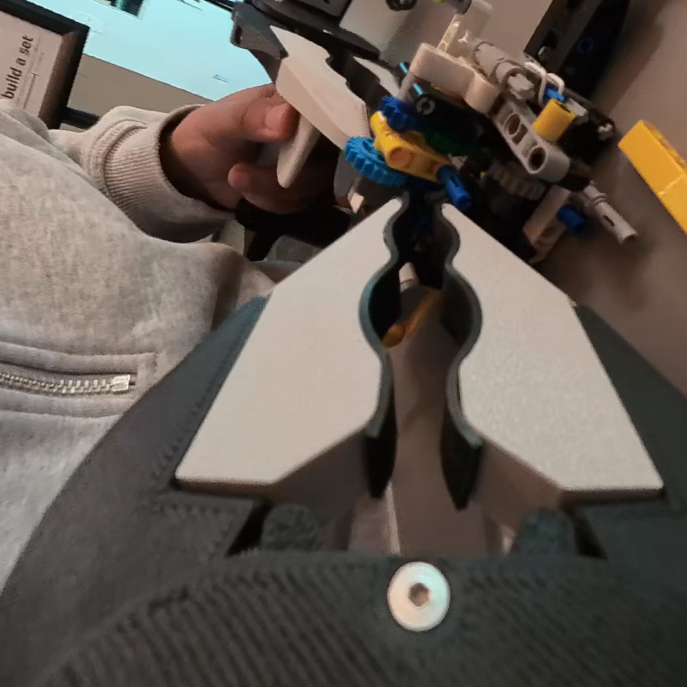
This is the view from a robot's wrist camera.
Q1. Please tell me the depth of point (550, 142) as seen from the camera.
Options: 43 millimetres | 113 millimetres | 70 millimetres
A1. 113 millimetres

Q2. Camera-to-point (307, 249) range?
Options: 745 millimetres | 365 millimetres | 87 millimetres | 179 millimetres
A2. 365 millimetres

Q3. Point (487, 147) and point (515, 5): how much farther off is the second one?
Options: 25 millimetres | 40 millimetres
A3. 40 millimetres

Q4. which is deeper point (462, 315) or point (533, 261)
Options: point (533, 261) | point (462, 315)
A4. point (533, 261)

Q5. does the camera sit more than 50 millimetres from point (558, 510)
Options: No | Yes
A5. Yes

